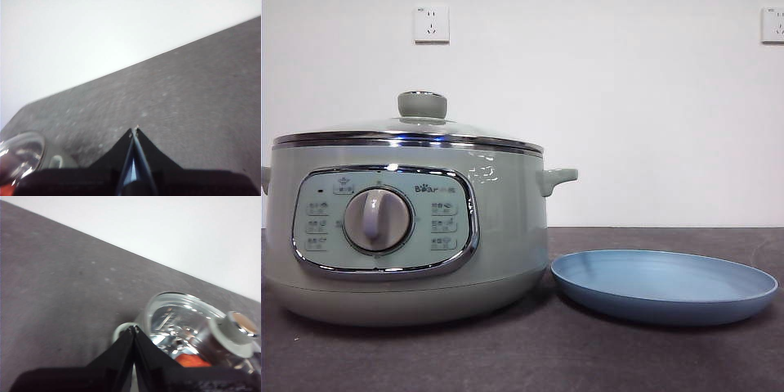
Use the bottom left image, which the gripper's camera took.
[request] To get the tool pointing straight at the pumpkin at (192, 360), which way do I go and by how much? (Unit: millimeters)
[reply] right: 86 and down: 117
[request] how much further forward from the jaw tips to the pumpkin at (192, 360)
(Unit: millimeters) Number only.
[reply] 109
